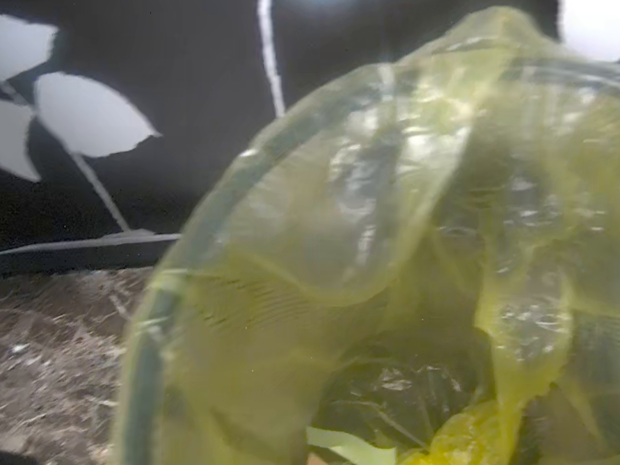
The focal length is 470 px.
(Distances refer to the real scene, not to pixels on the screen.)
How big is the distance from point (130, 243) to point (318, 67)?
269 millimetres

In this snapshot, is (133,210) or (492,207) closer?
(492,207)

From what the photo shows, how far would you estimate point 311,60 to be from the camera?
0.328m

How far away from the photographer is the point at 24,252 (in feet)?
1.612

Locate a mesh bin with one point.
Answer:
(138, 365)

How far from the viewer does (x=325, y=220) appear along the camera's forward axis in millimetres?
182

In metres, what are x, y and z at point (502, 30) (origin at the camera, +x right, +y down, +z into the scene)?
(0.076, -0.073, 0.188)

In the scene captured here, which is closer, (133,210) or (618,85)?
(618,85)

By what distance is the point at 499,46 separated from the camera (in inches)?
7.23

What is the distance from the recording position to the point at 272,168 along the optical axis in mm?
167

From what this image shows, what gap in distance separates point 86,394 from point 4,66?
247 millimetres

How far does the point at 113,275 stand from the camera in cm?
46.9

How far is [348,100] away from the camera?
0.177m

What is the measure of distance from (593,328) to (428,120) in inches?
5.65

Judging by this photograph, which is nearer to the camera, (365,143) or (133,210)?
(365,143)

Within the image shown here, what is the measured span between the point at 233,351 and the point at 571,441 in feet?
0.777

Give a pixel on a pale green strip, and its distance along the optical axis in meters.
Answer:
[350,447], 0.339 meters

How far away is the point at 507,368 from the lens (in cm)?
25.9

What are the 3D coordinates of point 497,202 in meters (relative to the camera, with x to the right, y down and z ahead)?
(0.083, -0.012, 0.205)
